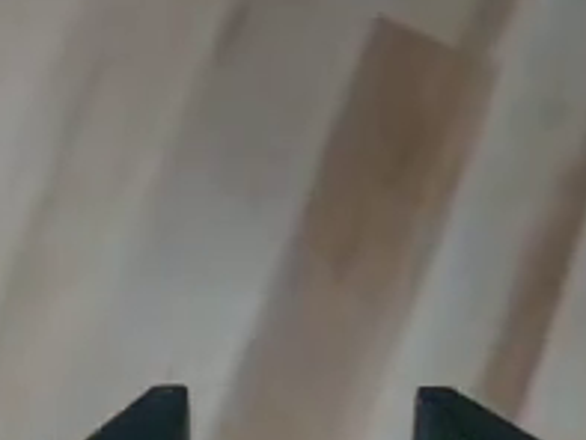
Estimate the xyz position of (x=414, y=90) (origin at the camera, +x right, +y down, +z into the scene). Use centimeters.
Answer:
(3.8, -4.1, 31.4)

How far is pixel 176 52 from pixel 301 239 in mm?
70

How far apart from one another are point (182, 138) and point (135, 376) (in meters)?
0.074

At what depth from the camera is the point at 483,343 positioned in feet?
0.988

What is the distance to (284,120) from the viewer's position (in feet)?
0.994

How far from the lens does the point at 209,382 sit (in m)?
0.281

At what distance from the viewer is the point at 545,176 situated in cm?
31.8

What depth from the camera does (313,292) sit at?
0.293 meters

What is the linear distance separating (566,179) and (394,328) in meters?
0.077

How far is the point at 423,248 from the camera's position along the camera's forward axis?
0.304 metres

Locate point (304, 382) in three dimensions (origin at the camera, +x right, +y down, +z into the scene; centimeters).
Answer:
(0.3, 4.8, 28.7)

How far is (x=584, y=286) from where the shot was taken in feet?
1.025

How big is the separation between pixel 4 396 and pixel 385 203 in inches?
5.07

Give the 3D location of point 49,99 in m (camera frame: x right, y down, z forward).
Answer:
(-0.074, -0.036, 0.288)

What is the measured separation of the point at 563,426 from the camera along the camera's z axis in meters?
0.301

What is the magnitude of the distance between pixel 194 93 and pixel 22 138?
0.178ft

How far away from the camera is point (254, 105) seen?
30.2 cm

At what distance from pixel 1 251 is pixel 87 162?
3.7 cm
